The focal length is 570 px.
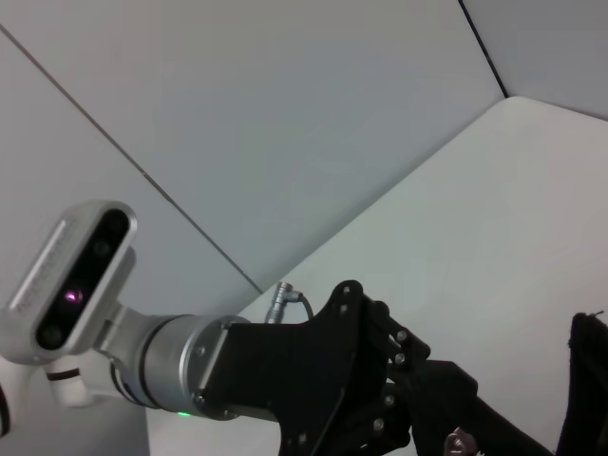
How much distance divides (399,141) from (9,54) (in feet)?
1.447

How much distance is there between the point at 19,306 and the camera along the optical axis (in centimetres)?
30.0

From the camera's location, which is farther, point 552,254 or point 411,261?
point 411,261

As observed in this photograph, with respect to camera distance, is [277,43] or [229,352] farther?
[277,43]

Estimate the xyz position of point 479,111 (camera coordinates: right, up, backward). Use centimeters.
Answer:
(21.9, 15.3, -75.1)

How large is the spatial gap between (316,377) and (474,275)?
33.1cm

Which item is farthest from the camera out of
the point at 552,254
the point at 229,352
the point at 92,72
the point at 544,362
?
the point at 92,72

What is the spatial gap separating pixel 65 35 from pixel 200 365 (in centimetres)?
41.1

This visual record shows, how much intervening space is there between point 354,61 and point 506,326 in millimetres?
355

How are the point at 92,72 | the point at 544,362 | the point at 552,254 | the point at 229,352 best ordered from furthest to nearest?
the point at 92,72 → the point at 552,254 → the point at 544,362 → the point at 229,352

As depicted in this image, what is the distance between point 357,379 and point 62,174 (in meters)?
0.484

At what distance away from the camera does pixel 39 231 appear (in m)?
0.631

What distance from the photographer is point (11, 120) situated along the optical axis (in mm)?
579

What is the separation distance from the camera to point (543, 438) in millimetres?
402

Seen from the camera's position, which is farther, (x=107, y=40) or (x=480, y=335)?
(x=107, y=40)

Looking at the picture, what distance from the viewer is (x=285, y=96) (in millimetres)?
664

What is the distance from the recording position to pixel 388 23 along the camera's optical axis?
671 millimetres

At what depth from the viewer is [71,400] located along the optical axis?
42.2 centimetres

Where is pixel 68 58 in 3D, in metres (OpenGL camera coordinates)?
(-0.239, 0.169, -0.575)

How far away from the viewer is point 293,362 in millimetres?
265

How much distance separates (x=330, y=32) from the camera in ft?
2.144

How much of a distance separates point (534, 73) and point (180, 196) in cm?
43.2

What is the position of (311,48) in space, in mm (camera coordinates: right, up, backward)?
(1, 204, -653)
